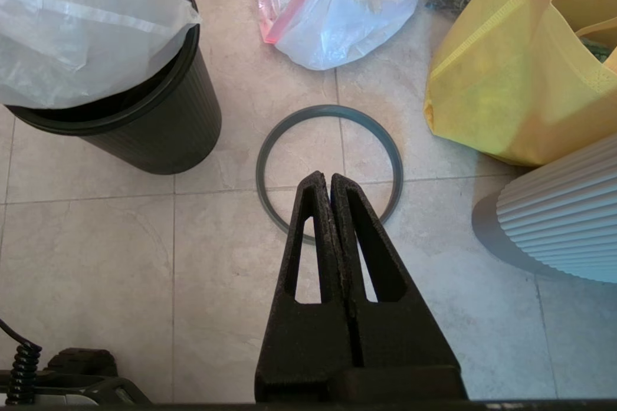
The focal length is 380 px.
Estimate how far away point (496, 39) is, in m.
0.514
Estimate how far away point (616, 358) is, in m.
0.607
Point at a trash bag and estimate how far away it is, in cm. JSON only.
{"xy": [338, 20], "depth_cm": 59.2}
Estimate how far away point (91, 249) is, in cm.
65.7
